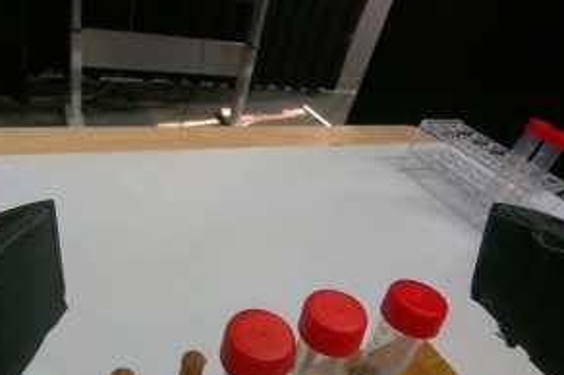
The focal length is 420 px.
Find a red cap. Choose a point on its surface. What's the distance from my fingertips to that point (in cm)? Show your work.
Where the fingertips would meet: at (263, 229), depth ≈ 11.4 cm
Red cap: at (257, 350), depth ≈ 11.4 cm
Ahead = object depth - fingertip depth = 11.4 - 11.4 = 0.0 cm
Right of the fingertips ≈ -0.1 cm
Down from the fingertips ≈ 3.3 cm
Straight-line distance = √(ahead² + right² + down²) = √(0.0² + (-0.1)² + 3.3²) = 3.3 cm
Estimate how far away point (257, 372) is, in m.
0.114
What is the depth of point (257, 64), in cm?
245.2
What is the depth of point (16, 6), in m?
1.377
